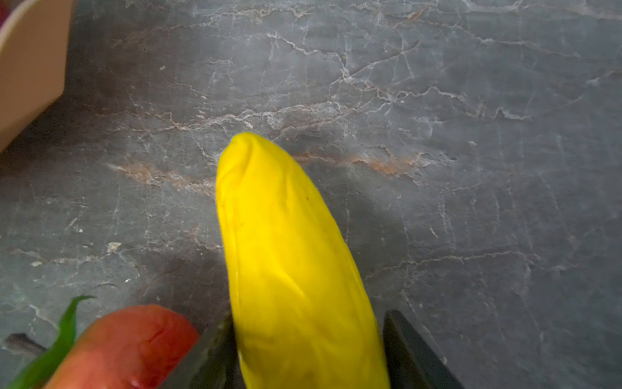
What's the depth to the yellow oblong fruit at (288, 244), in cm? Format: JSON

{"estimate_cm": 8.2}

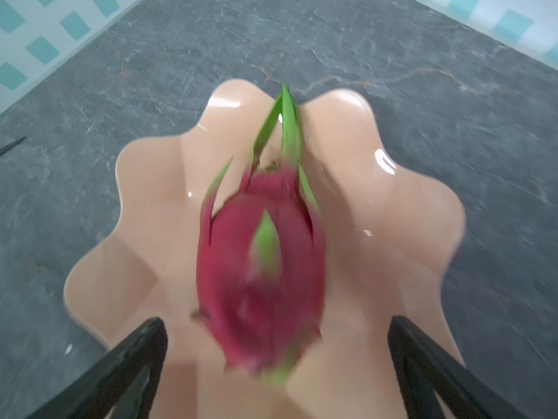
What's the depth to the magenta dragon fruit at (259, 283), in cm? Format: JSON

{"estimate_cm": 12.5}

